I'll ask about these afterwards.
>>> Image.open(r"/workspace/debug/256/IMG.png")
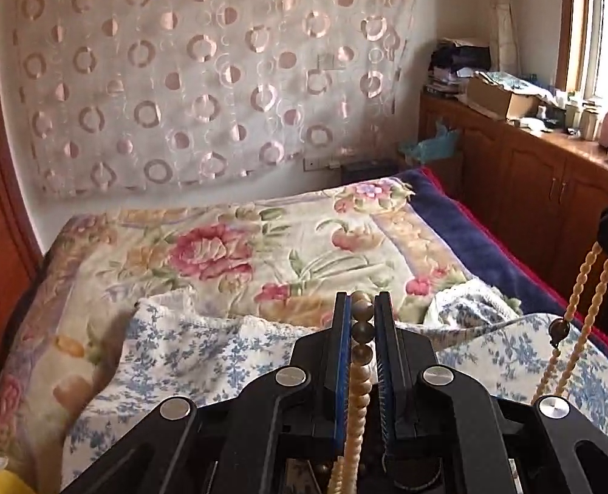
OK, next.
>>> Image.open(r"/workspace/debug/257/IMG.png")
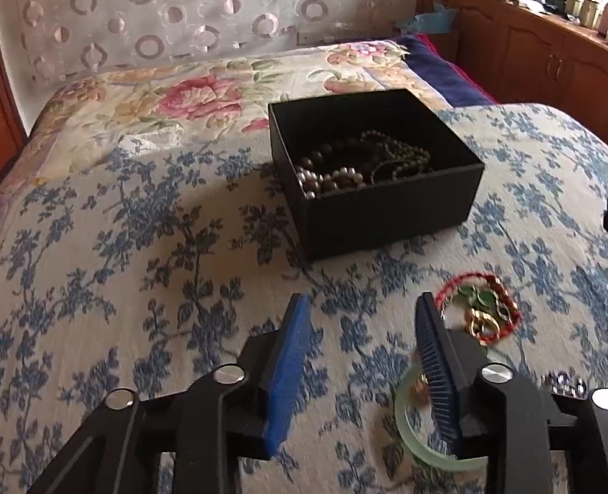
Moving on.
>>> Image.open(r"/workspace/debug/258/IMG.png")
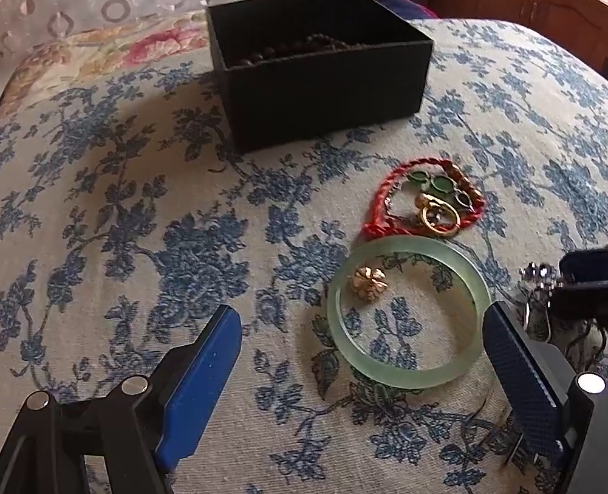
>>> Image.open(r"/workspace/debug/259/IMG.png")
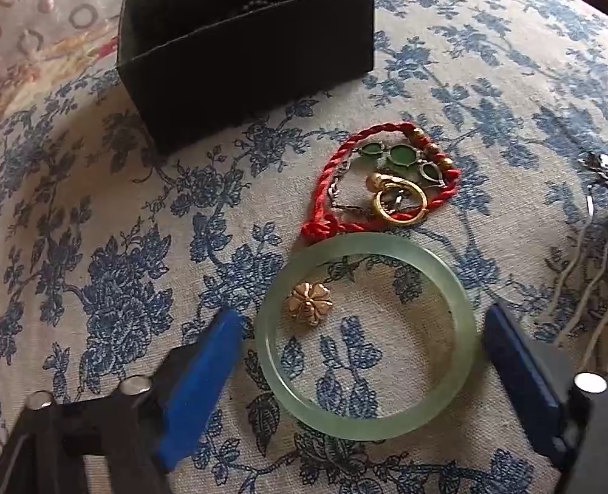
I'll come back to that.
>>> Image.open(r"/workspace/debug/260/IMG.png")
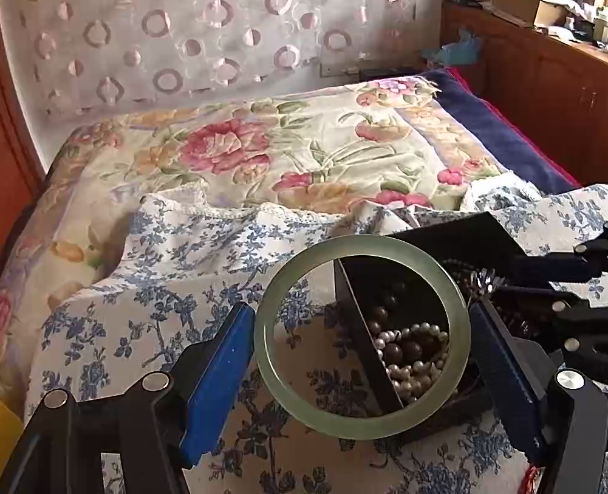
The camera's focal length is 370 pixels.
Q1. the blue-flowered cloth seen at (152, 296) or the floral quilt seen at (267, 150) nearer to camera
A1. the blue-flowered cloth

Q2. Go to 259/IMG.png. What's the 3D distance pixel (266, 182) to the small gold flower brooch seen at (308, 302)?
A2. 0.2 ft

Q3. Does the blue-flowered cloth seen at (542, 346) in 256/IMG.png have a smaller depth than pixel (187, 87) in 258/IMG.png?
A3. no

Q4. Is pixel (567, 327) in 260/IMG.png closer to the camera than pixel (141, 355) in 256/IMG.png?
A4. yes

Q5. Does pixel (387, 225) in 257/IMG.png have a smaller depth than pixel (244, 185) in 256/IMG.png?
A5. yes

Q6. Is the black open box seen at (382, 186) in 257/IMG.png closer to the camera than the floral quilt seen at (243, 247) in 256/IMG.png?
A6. yes

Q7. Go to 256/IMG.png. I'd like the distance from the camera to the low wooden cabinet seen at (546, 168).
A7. 4.3 ft

